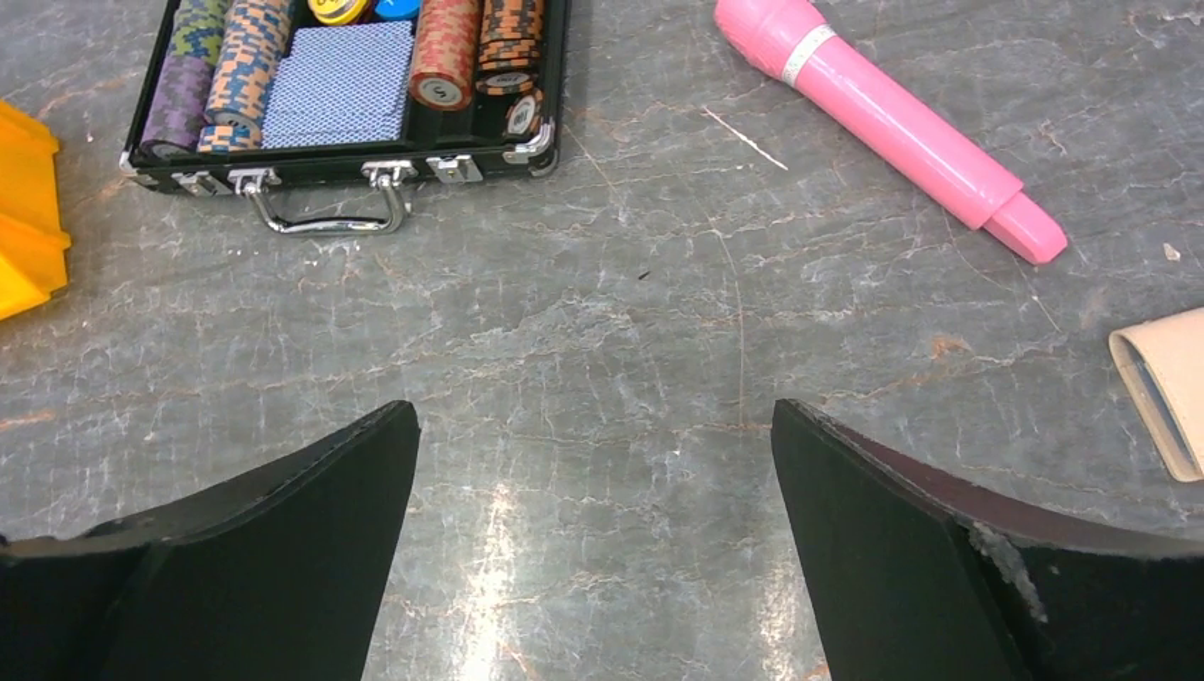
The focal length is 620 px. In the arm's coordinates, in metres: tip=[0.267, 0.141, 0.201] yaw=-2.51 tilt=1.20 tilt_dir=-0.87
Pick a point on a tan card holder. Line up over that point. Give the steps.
Tan card holder: at (1156, 348)
Spot straight below the gripper: (660, 482)
Offset right in the picture ≈ 0.240 m
Offset up in the picture ≈ 0.056 m
Picture right, in the arm's axes = (cos(yaw), sin(yaw)) = (cos(-2.51), sin(-2.51)) = (-0.807, -0.590)
Picture up, in the arm's axes = (-sin(yaw), cos(yaw)) = (0.590, -0.807)
Move = offset right · picture right + offset up · picture up = 0.240 · (-0.807, -0.590) + 0.056 · (0.590, -0.807) = (-0.161, -0.187) m
Target = tip + move = (0.267, 0.141) + (-0.161, -0.187) = (0.106, -0.046) m
Distance to move = √((-0.161)² + (-0.187)²) = 0.247 m
Lined up to begin with (within 0.02 m)? 0.247 ≥ 0.02, so no
